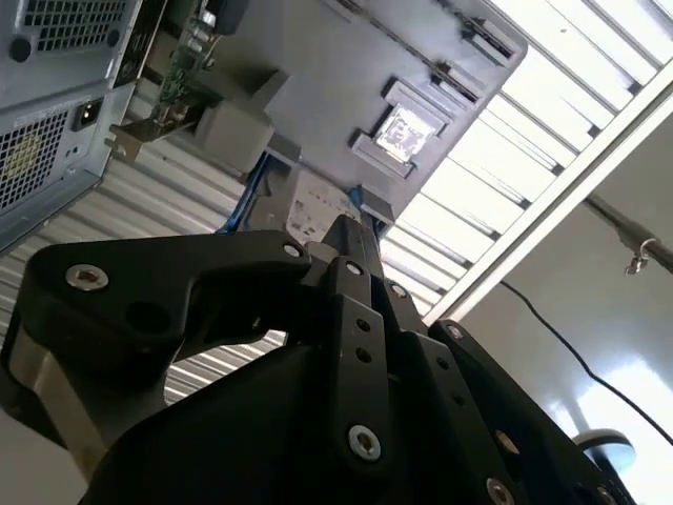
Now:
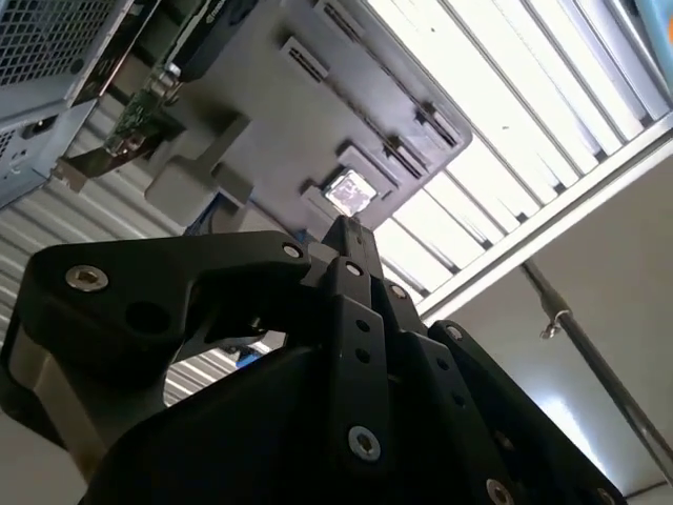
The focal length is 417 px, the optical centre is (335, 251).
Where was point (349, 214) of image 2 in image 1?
[405, 157]
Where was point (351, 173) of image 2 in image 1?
[401, 111]
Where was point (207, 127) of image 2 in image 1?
[246, 92]
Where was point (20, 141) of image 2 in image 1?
[71, 135]
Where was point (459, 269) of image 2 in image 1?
[529, 203]
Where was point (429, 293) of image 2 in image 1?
[500, 234]
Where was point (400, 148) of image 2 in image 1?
[451, 72]
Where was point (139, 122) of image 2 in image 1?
[180, 91]
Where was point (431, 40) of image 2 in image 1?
out of view
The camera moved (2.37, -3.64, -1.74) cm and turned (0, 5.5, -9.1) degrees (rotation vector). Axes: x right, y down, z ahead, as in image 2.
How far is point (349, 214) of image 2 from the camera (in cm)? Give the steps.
Match in image 1: (405, 157)
Lens distortion: small
Without the rotation = (405, 157) rotated by (0, -5.5, 9.1) degrees = (378, 167)
Disparity in y = 167 − 214 = -47 px
Pixels from centre = 167 − 251 = -84 px
Depth = (focal length × move down − pixels from centre × move ahead) / disparity = (417 × (-3.64) − (-84) × (-1.74)) / (-47) = (-1517.88 − 146.16) / (-47) = -1664.04 / (-47) = 35.4 cm
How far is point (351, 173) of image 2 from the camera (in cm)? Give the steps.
Match in image 1: (401, 111)
Lens distortion: small
Without the rotation = (401, 111) rotated by (0, -5.5, 9.1) degrees = (382, 122)
Disparity in y = 122 − 173 = -51 px
Pixels from centre = 122 − 251 = -129 px
Depth = (focal length × move down − pixels from centre × move ahead) / disparity = (417 × (-3.64) − (-129) × (-1.74)) / (-51) = (-1517.88 − 224.46) / (-51) = -1742.34 / (-51) = 34.2 cm
